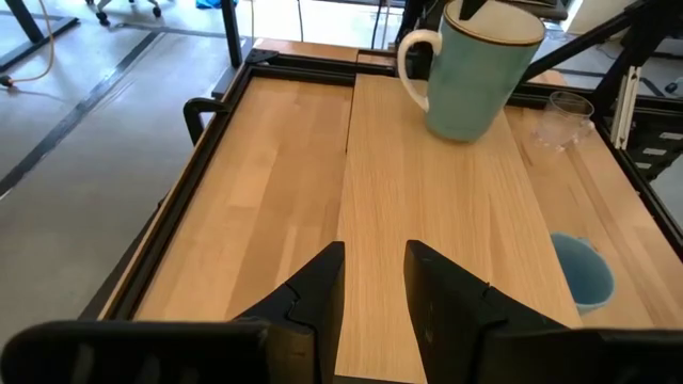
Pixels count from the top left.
For a person standing opposite the camera and facing it, which side of the handle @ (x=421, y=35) is the blue mug @ (x=587, y=270) on from their point of view, left or right?
1. right
2. left
=> 2
Reading the image from its top edge downward, does the blue mug @ (x=587, y=270) come before the light-blue mug @ (x=485, y=46)?
1. yes
2. no
=> 2
To wedge a folded napkin into the gap between the handle and the blue mug @ (x=587, y=270), which side of the handle should it go against, from the camera's view: right or left?
1. left
2. right
=> 2
If one sentence says the light-blue mug @ (x=485, y=46) is not left of centre and another says the light-blue mug @ (x=485, y=46) is not right of centre, which sentence is wrong, the second or the first?
1. the second
2. the first
=> 1
